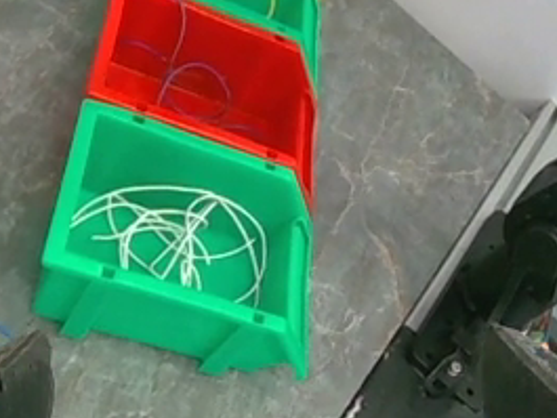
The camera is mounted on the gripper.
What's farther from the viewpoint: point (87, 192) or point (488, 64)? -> point (488, 64)
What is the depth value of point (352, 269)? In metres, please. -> 0.624
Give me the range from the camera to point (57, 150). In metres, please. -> 0.561
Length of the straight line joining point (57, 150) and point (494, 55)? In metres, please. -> 0.498
